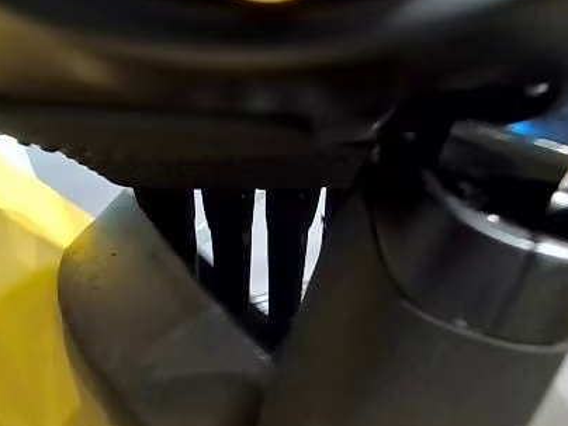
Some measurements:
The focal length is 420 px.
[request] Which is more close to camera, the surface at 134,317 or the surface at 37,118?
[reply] the surface at 37,118
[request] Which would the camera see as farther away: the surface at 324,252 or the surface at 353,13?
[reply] the surface at 324,252
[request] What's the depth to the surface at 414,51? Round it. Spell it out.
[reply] five centimetres
